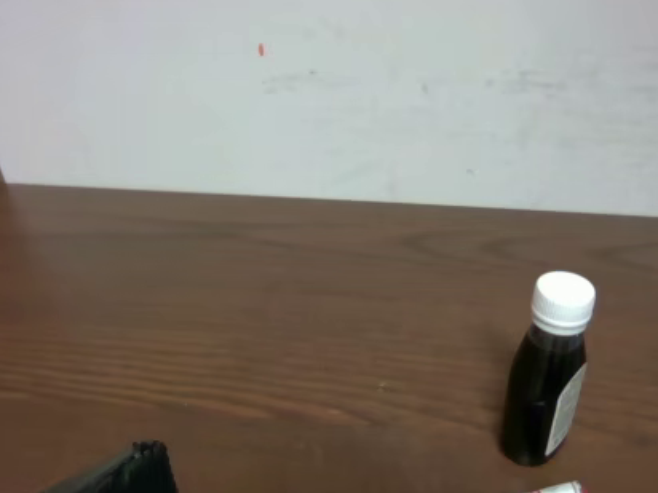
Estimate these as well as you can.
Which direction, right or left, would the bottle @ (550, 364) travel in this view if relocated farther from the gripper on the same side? right
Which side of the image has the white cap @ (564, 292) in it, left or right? right
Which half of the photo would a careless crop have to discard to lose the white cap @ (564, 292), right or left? right
